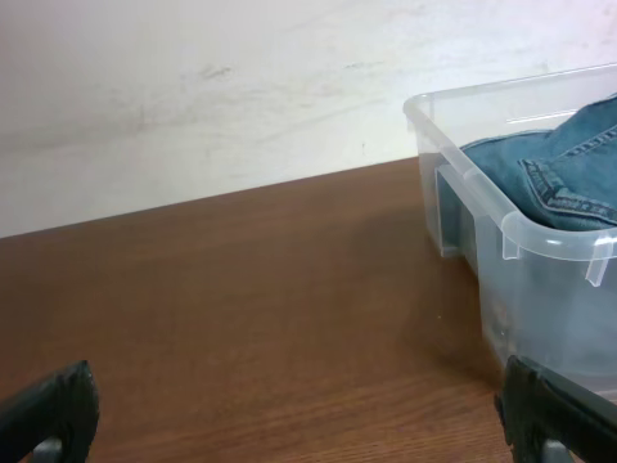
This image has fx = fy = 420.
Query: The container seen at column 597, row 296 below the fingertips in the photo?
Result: No.
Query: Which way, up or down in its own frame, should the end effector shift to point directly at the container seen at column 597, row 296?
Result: Down.
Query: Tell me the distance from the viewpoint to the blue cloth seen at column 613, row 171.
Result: Approx. 11.4 inches.
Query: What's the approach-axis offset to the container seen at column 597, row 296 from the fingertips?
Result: Approx. 4.0 inches.
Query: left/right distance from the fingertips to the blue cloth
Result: Right by 8.6 inches.
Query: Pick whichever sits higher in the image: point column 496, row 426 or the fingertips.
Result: The fingertips.
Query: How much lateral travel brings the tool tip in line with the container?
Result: Right by 5.9 inches.
